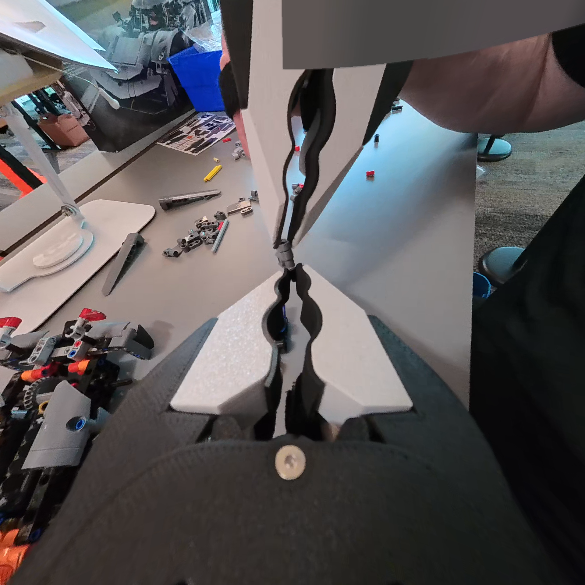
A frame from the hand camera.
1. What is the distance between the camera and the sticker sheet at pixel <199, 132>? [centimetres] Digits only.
51.2
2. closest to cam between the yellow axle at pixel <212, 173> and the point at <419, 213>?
point at <419, 213>
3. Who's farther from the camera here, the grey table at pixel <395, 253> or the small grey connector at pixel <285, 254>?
grey table
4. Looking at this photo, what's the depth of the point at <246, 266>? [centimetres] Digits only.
25.7
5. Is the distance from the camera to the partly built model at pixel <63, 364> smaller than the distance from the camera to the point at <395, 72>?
No.
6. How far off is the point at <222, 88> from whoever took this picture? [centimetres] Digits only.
13.5
